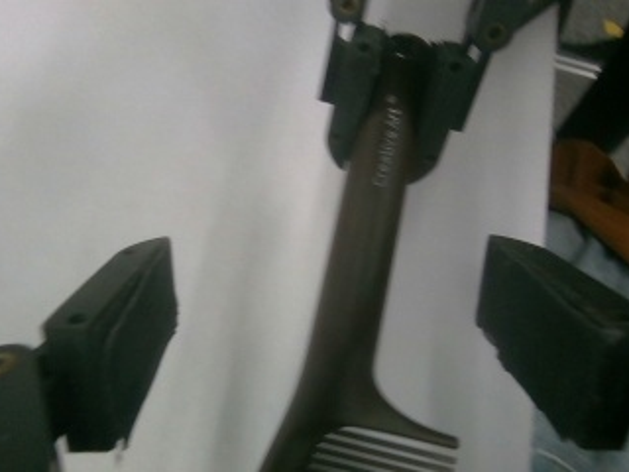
What is the range offset of the spot at pixel <20, 207> behind the spot at pixel <358, 233> in mm? Roughly is fine.
56 mm
Give me the range from the camera to the spot at pixel <429, 185>. Use mm. Roughly is fine.
214 mm
How far from the camera would you say the spot at pixel <244, 205> is in mm? Roughly is fine.
193 mm
the camera and the spot at pixel <327, 36> more than 400 mm apart?
no
Which one is less deep in the scene, the spot at pixel <574, 113> or the spot at pixel <604, 295>?
the spot at pixel <604, 295>
What is the distance between the spot at pixel <429, 185> and the spot at pixel <604, 295>, measured point to point in mm? Roughly is fine.
144 mm
